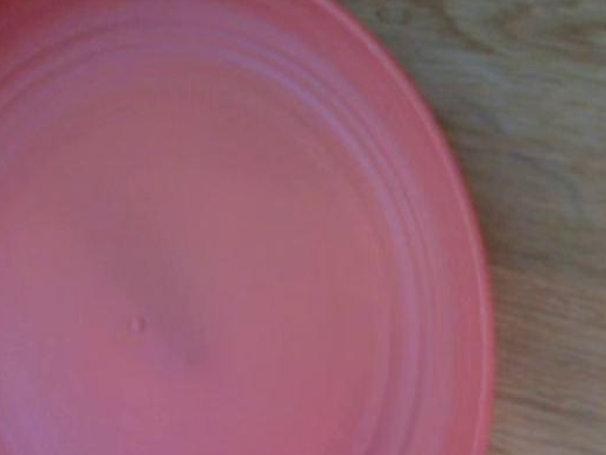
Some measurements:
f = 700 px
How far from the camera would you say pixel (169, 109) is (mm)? 225 mm from the camera.
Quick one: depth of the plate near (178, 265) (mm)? Its depth is about 224 mm.
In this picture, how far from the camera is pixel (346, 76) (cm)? 19.9 cm from the camera.
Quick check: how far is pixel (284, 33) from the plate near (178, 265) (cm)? Looks like 7.9 cm.
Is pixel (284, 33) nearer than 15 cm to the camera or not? No.
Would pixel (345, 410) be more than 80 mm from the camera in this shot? Yes.
